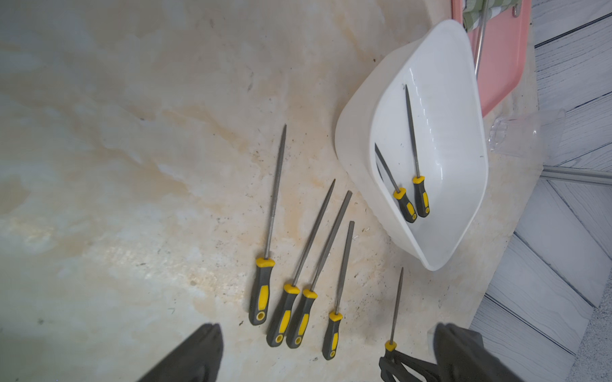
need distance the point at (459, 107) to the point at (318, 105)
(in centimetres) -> 17.6
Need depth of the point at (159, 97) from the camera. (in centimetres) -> 15.4
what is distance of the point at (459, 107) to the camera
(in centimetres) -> 26.1
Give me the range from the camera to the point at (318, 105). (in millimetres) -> 215
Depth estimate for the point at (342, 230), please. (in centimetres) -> 26.8
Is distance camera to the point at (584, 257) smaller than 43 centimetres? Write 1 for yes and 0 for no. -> 0
